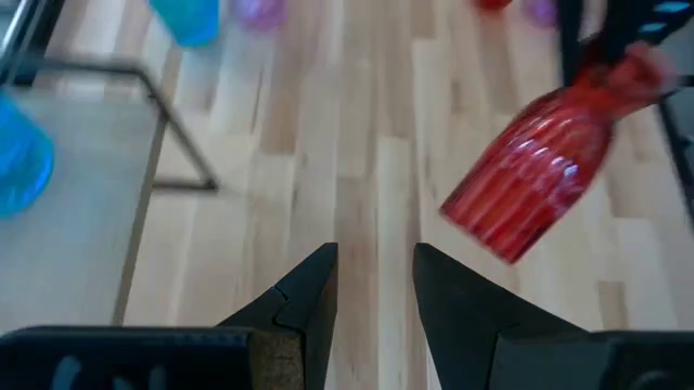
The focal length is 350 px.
Would a camera move just long enough to touch the blue vase at pixel x=201, y=22 be too short to touch the red vase at pixel x=526, y=182?
Answer:
No.
Once the image is turned upside down by a half-turn rotation, is the blue vase at pixel x=201, y=22 on the left or right of the red vase at pixel x=526, y=182?
Answer:
Right.
With the camera's leftward direction counted as positive, is the sideways correction the gripper needs to line up with the blue vase at pixel x=201, y=22 negative or positive?
Answer:
Positive.
Of the statements the red vase at pixel x=526, y=182 is nearer or the blue vase at pixel x=201, y=22 is nearer, regarding closeness to the lens, which one is an error?
Answer:
The blue vase is nearer.
If the items were numbered upward starting from the bottom of the picture, which of the red vase at pixel x=526, y=182 or the blue vase at pixel x=201, y=22 gets the smaller number?
Answer:
The red vase.
